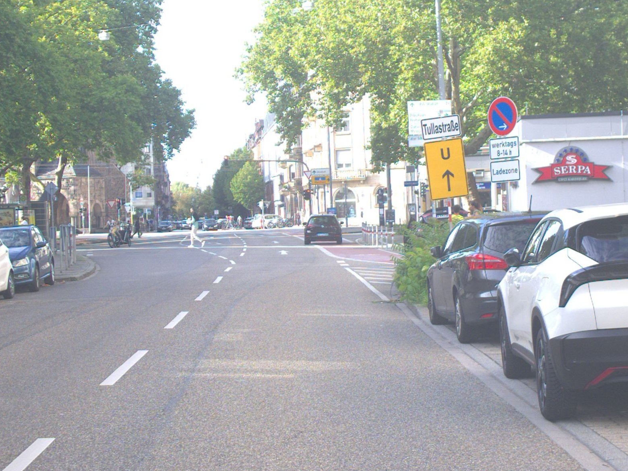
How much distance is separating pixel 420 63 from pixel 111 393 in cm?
4256

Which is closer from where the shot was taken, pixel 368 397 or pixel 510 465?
pixel 510 465

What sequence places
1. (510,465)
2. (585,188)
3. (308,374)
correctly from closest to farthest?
1. (510,465)
2. (308,374)
3. (585,188)

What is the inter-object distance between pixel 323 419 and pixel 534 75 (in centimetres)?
4329

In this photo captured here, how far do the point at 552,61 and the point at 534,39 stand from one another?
1.14m

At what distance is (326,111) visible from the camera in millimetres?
65560

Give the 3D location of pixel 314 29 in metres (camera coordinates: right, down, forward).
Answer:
(0.04, -9.06, 60.94)

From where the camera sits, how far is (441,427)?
33.0ft

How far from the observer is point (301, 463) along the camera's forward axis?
28.2 feet

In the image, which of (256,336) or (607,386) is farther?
(256,336)

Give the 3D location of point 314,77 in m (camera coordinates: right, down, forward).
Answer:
(0.04, -6.94, 60.90)

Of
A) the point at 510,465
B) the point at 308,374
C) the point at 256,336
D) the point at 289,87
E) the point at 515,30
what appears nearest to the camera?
the point at 510,465

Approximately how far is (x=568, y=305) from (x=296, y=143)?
60.2 m

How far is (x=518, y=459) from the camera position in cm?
866

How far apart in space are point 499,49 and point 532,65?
1.78m

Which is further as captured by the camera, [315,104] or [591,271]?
[315,104]

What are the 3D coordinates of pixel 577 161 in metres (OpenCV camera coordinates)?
(9.01, -2.51, 47.06)

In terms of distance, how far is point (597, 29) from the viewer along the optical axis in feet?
178

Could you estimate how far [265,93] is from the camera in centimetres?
6701

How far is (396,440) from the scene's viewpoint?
30.8 feet

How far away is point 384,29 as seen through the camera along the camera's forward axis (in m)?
59.0

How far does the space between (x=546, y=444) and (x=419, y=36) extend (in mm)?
44716

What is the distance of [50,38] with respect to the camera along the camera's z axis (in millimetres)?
76054
